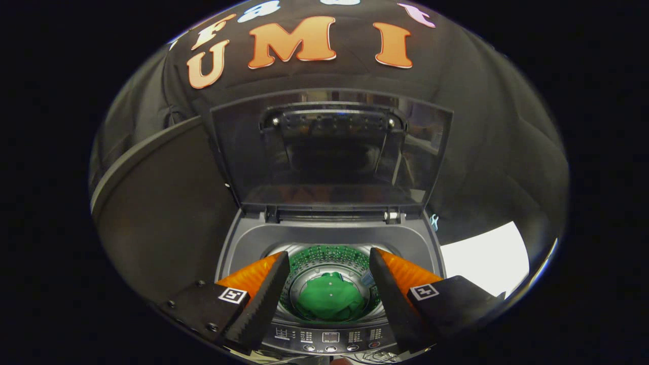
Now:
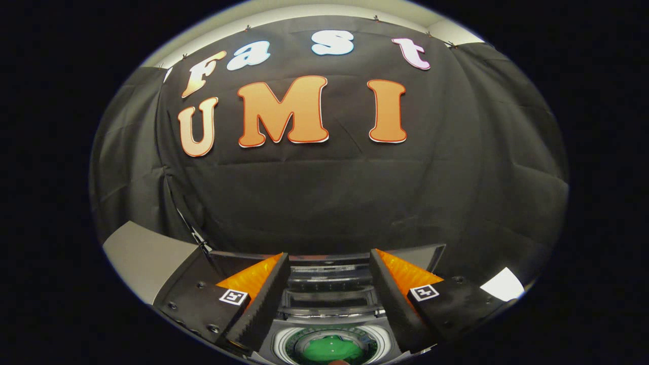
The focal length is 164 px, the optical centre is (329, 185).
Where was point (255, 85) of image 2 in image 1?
[266, 25]
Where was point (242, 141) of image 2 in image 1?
[251, 64]
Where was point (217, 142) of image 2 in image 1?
[226, 69]
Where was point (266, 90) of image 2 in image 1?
[277, 27]
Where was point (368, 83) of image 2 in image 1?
[374, 24]
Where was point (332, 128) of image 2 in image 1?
[340, 50]
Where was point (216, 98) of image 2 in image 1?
[227, 40]
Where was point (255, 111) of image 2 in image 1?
[266, 42]
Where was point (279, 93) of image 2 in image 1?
[289, 28]
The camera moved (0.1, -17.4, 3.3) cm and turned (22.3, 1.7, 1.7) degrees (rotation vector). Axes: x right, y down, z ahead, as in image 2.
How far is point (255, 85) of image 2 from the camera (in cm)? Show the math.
Match in image 1: (266, 25)
Lens distortion: too large to triangulate
Estimated depth ≈ 53.8 cm
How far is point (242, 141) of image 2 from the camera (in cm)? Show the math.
Match in image 1: (251, 64)
Lens distortion: too large to triangulate
Estimated depth ≈ 62.9 cm
